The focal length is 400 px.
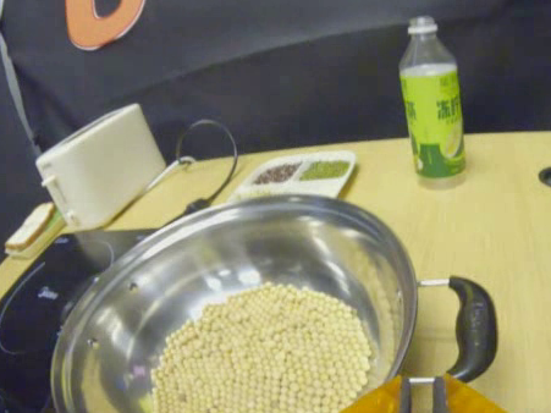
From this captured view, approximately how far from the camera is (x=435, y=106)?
0.369 m

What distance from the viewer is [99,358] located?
286 millimetres

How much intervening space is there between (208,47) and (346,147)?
1.304 ft

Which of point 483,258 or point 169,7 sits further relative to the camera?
point 169,7

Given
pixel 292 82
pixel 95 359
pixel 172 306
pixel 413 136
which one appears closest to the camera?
pixel 95 359

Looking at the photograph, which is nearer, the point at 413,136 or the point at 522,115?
the point at 413,136

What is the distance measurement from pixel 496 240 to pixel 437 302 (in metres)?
0.097

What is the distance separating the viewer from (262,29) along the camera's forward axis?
0.692 meters

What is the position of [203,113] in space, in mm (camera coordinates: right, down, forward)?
(-166, -222, 819)

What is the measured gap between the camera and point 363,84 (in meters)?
0.671

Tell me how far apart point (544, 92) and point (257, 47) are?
540 mm

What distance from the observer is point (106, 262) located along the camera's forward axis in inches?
15.96

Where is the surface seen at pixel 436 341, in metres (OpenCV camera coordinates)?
(0.108, 0.109, 0.243)

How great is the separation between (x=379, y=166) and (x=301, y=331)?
1.016ft

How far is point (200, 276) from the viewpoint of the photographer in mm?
359

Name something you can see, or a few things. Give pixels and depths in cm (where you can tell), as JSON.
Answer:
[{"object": "steel pot", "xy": [246, 253], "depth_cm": 35.6}, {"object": "green bottle", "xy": [431, 103], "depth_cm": 36.8}, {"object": "black induction cooktop", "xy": [14, 339]}]

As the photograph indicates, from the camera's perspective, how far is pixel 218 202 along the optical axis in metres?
0.577

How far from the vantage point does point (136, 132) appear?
27.80 inches
